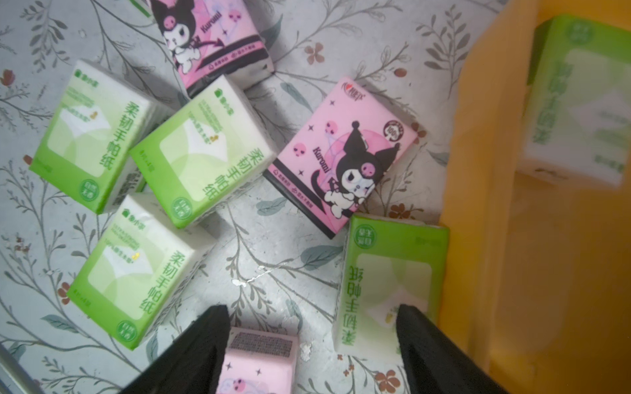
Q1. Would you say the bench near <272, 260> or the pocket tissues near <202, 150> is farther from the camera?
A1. The bench

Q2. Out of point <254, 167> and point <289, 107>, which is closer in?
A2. Point <254, 167>

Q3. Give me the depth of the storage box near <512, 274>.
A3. 143 mm

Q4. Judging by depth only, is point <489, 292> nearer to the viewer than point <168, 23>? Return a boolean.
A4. True

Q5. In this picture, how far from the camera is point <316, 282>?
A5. 152 mm

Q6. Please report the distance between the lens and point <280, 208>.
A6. 153 mm

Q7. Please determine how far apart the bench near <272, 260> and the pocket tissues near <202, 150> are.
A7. 79 mm

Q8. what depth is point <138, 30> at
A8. 156 mm

